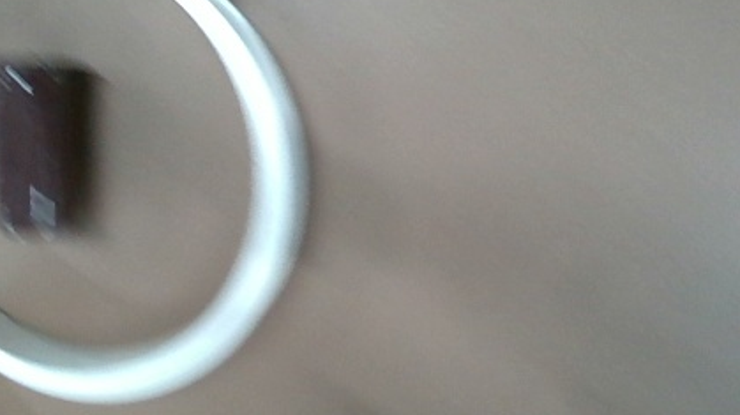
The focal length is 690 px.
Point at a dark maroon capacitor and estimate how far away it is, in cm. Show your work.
Location: (41, 96)
Edge pixels: (41, 59), (41, 235)
Apparent size = 235 − 59 = 176 px
True size ≈ 6.3 cm
Depth = focal length × true size ÷ apparent size = 690 × 6.3 ÷ 176 = 24.7 cm
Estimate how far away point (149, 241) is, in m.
0.259
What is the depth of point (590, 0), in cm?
21.5
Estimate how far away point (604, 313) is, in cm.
23.2
